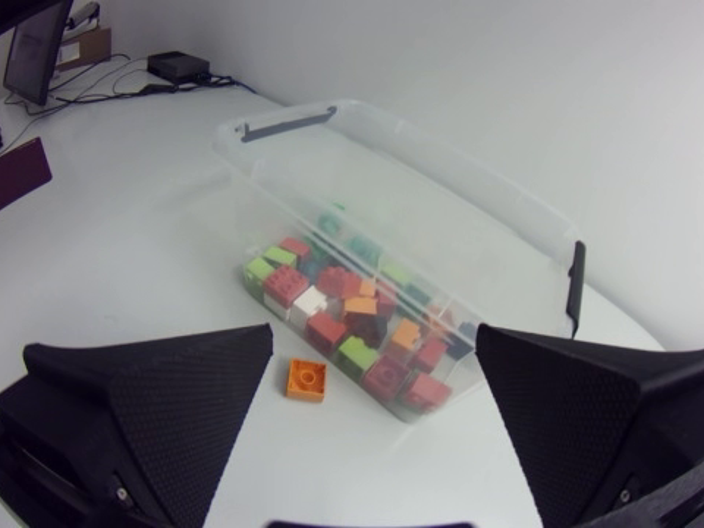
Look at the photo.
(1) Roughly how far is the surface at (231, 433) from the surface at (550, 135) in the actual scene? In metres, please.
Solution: ~0.579 m
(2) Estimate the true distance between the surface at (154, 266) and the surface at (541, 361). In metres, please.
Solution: ~0.385 m
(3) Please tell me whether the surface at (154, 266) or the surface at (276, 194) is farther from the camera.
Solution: the surface at (154, 266)
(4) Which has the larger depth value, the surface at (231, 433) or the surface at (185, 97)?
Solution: the surface at (185, 97)
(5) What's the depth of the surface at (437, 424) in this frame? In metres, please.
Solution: ~0.285 m
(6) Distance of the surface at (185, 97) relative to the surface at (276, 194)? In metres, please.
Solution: ~0.724 m
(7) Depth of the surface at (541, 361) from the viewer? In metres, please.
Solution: ~0.064 m
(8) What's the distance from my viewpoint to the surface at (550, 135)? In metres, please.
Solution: ~0.451 m
